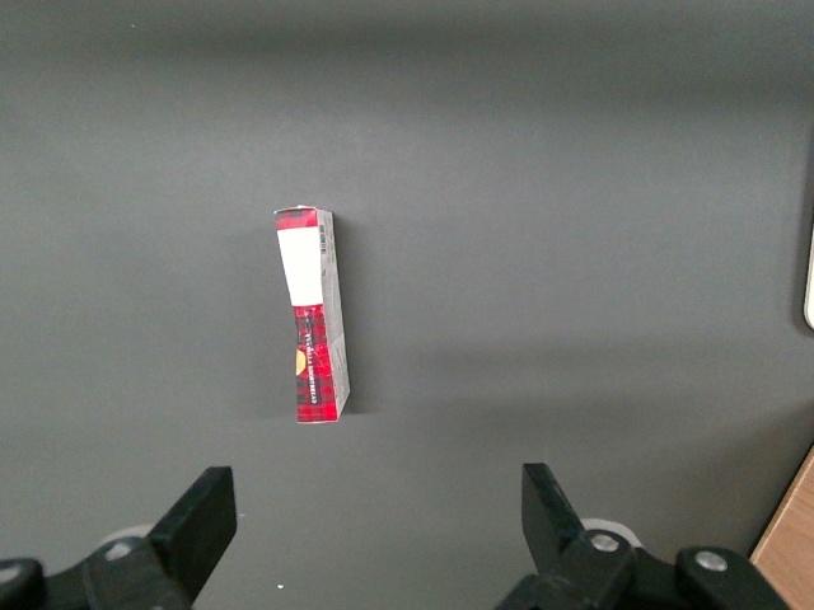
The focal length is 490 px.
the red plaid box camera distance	44.7 cm
